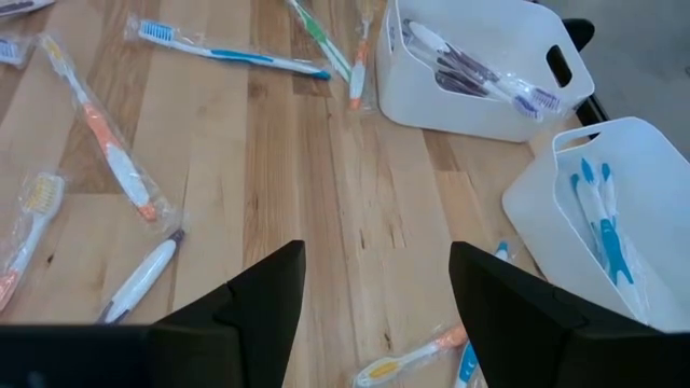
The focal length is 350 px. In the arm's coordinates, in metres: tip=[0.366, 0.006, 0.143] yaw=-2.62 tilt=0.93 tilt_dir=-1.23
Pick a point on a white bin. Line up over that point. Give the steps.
White bin: pixel (650, 167)
Spot straight below the gripper: (306, 339)
Error right in the picture: about 0.303 m
Error up in the picture: about 0.150 m
Picture right, in the arm's axes = (cos(yaw), sin(yaw)) = (cos(-2.62), sin(-2.62)) = (-0.867, -0.498)
Picture up, in the arm's axes = (-sin(yaw), cos(yaw)) = (0.498, -0.867)
Move = error right * picture right + error up * picture up = 0.303 * (-0.867, -0.498) + 0.150 * (0.498, -0.867) = (-0.188, -0.281) m
Target = tip + move = (0.366, 0.006) + (-0.188, -0.281) = (0.178, -0.275) m
Distance to move = sqrt((-0.188)^2 + (-0.281)^2) = 0.338 m
Lined up to begin with (within 0.02 m)? 0.338 >= 0.02, so no
